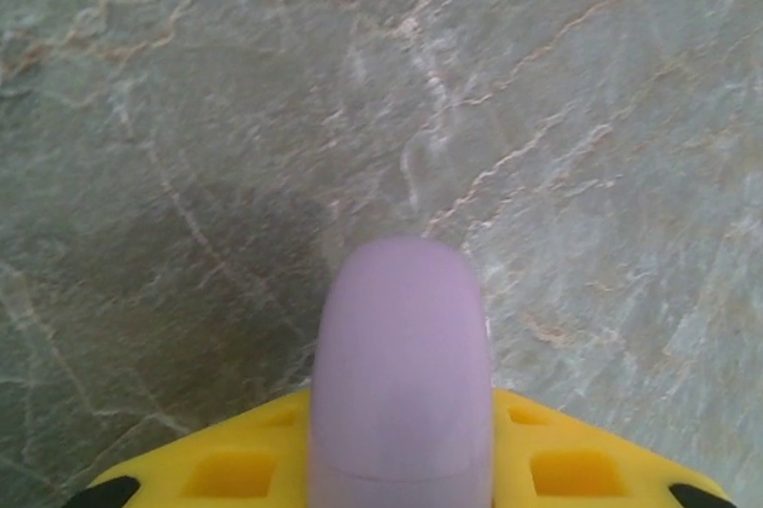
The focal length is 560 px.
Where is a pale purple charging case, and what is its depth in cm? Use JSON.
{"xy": [402, 377], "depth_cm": 5.4}
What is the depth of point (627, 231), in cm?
17.3
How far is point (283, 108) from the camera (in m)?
0.091
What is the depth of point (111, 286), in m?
0.078
